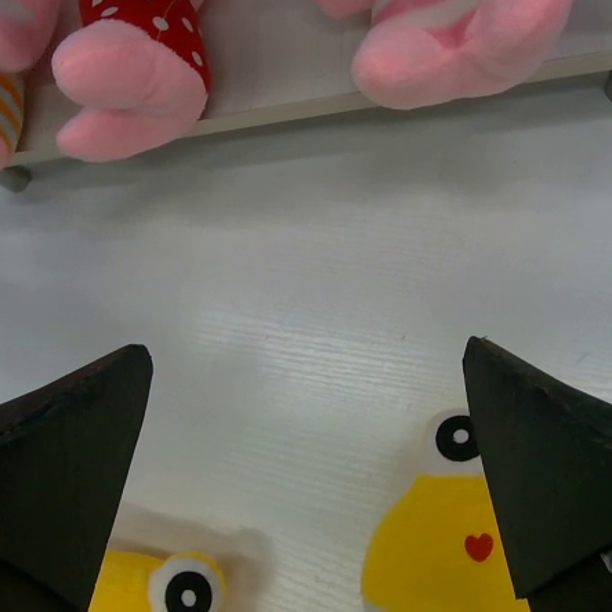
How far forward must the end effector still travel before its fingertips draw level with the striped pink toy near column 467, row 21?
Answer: 14.4 centimetres
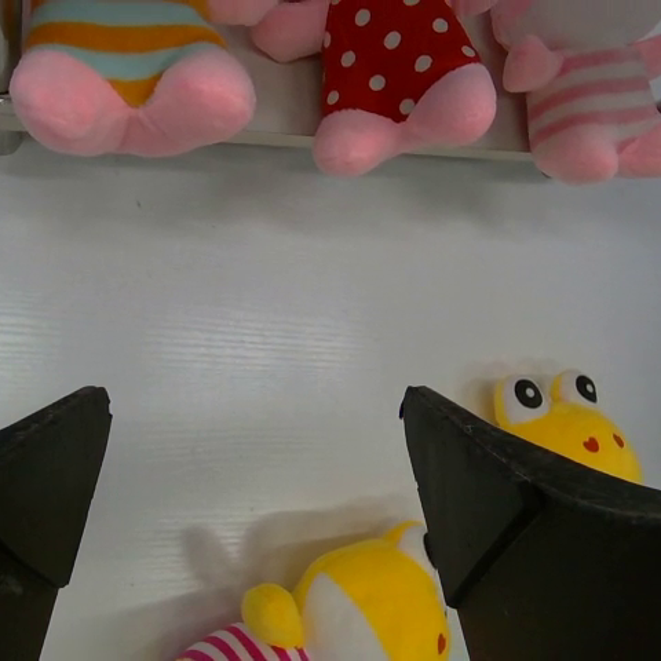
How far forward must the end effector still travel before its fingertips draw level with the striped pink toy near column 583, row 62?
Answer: 26.8 centimetres
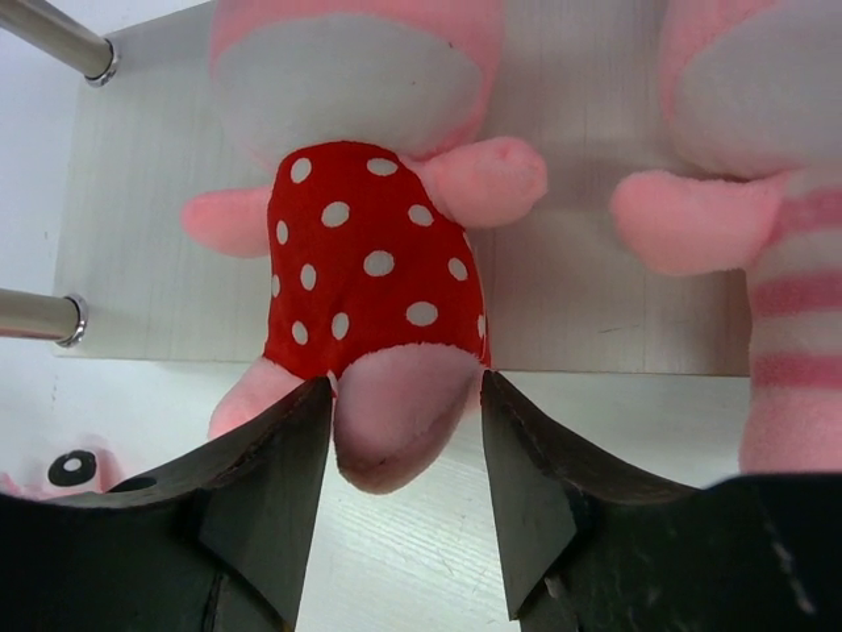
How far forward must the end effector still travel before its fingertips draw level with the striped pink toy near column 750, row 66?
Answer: 3.9 centimetres
